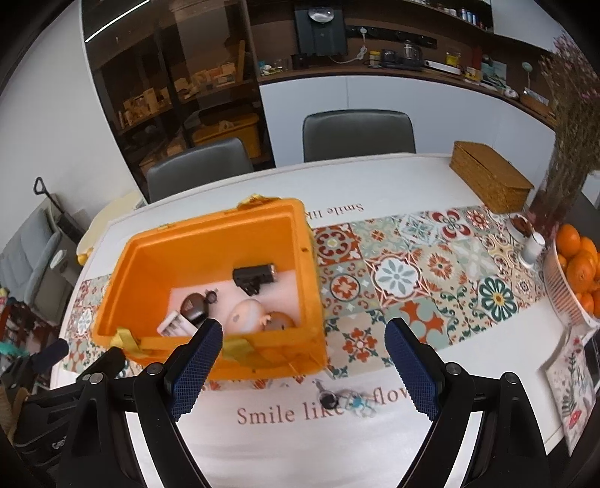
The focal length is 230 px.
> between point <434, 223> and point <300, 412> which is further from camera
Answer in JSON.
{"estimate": "point <434, 223>"}
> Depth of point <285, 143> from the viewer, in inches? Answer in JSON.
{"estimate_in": 40.0}
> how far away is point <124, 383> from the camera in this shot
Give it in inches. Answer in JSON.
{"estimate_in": 2.4}
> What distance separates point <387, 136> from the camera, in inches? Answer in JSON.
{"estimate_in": 25.4}
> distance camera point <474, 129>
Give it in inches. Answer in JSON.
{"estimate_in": 39.5}
